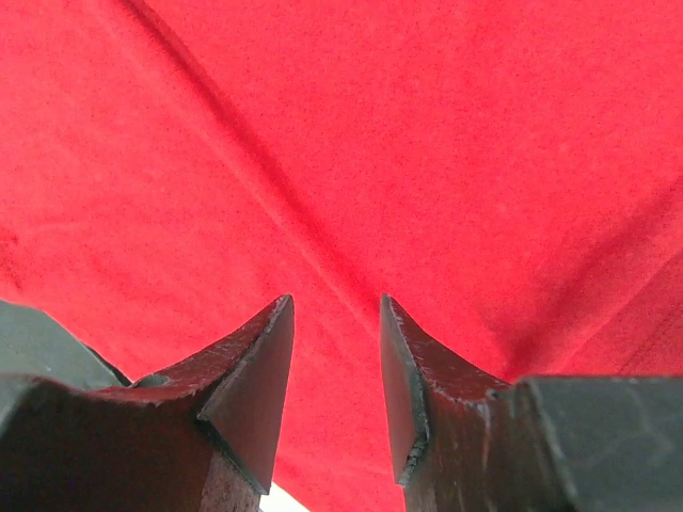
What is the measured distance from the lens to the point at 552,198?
0.192 metres

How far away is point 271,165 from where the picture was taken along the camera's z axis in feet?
0.740

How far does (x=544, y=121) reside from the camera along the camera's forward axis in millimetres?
182

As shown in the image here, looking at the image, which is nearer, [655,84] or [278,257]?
[655,84]

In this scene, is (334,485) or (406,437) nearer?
(406,437)

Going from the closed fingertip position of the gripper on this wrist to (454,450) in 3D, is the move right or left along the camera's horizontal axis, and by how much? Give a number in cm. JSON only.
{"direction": "right", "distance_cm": 1.9}

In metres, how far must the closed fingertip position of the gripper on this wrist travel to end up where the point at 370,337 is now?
0.100

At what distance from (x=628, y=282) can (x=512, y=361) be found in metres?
0.068

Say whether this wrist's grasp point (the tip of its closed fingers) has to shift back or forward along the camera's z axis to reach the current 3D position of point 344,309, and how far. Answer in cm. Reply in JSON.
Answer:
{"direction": "forward", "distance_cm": 9.2}

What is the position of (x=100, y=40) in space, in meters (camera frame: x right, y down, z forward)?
(-0.138, -0.119, 0.230)

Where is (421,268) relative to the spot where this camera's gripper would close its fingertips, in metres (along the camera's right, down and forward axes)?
(0.043, -0.011, 0.072)

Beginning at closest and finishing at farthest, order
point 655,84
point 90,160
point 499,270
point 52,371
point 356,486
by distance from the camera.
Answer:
point 655,84
point 499,270
point 90,160
point 356,486
point 52,371

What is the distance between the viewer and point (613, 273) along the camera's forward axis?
0.636 feet

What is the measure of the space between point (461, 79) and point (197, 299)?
20.3 centimetres

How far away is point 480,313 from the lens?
0.220m

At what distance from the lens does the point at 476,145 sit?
19.4 cm

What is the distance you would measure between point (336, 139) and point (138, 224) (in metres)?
0.145

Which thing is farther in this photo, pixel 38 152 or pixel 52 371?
pixel 52 371

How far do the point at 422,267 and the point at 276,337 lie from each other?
12.0 cm

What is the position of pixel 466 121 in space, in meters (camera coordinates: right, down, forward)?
(0.053, -0.061, 0.191)

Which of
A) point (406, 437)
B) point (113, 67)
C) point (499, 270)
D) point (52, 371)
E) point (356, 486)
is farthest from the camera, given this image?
point (52, 371)

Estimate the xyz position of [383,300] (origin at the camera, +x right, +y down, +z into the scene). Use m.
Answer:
(0.011, 0.016, 0.142)

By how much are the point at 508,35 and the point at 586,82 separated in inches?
1.49

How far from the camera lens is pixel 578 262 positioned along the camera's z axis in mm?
197

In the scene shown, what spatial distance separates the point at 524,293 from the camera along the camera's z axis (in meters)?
0.209

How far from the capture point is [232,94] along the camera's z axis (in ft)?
0.721

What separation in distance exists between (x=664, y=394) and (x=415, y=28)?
0.617 feet
